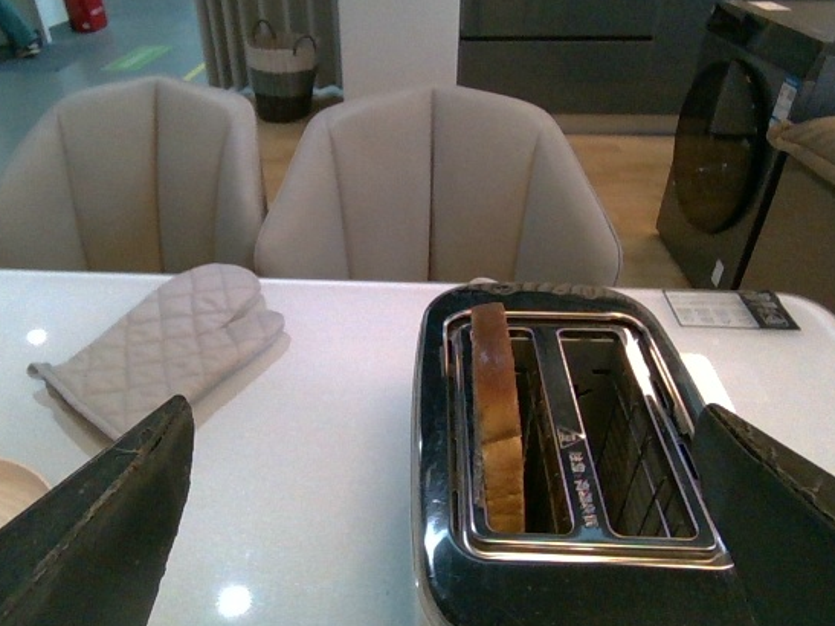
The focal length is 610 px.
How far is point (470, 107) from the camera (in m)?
0.87
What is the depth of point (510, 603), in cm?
23.5
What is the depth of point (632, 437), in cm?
34.6
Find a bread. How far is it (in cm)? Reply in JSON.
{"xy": [495, 385], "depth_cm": 28.6}
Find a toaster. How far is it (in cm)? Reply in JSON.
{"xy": [678, 525], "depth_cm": 28.3}
